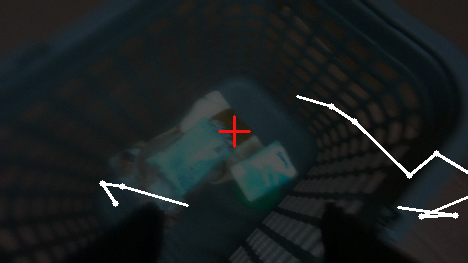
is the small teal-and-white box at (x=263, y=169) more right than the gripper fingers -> yes
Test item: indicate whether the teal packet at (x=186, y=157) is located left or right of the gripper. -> left
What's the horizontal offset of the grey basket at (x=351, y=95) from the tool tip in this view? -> right by 14.9 centimetres
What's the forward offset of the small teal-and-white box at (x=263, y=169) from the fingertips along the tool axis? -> 18.3 centimetres
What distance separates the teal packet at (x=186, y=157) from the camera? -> 36.3 centimetres
